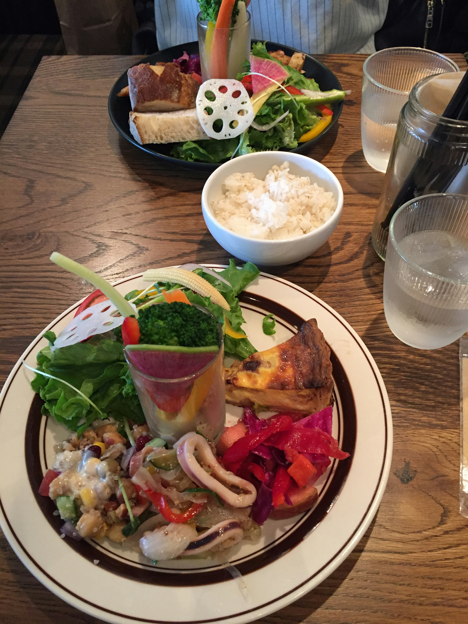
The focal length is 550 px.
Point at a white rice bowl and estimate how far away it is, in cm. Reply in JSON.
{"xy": [273, 204], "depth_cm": 42.7}
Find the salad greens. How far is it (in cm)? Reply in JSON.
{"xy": [112, 364], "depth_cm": 36.1}
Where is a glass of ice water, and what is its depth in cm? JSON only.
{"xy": [392, 95], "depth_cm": 43.8}
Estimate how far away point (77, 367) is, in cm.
36.2
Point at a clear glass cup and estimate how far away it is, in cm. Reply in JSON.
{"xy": [180, 392], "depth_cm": 30.1}
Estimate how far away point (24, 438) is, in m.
0.337
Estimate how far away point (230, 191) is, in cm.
44.5
